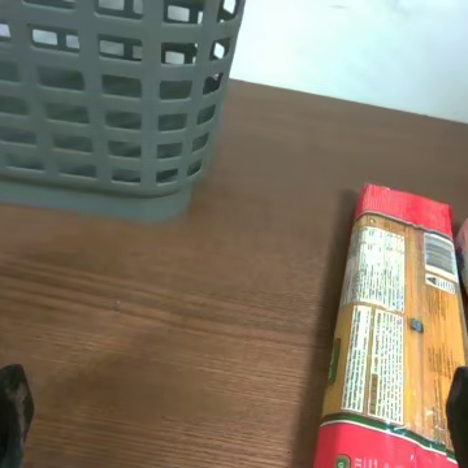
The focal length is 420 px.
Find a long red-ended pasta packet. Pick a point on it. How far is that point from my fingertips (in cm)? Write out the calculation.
Where the fingertips would meet: pixel (239, 387), depth ≈ 9.5 cm
Long red-ended pasta packet: pixel (398, 355), depth ≈ 24.7 cm
Forward = object depth - fingertip depth = 24.7 - 9.5 = 15.2 cm
Right of the fingertips ≈ 9.3 cm
Down from the fingertips ≈ 3.8 cm
Straight-line distance = √(forward² + right² + down²) = √(15.2² + 9.3² + 3.8²) = 18.2 cm
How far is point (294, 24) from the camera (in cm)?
53.4
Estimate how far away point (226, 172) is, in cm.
41.4
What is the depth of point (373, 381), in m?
0.230
